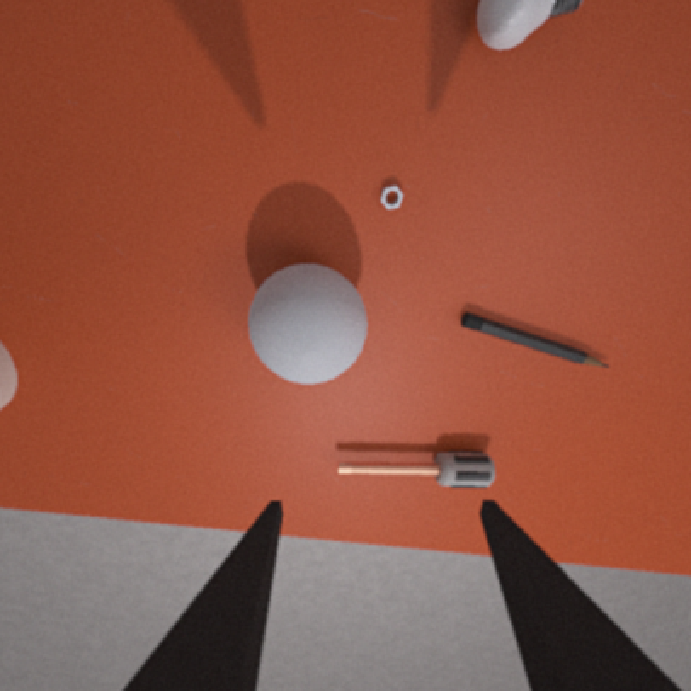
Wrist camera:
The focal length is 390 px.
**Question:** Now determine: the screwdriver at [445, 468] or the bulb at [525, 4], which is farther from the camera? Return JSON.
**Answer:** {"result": "screwdriver"}

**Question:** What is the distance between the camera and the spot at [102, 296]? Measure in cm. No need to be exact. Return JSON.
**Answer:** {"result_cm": 23}

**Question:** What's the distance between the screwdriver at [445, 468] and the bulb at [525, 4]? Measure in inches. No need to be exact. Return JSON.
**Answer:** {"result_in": 10}

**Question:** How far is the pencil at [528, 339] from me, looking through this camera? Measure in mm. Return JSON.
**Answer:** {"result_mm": 244}

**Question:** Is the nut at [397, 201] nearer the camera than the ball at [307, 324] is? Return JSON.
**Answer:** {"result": false}

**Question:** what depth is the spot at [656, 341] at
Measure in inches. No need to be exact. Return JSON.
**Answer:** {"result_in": 10}

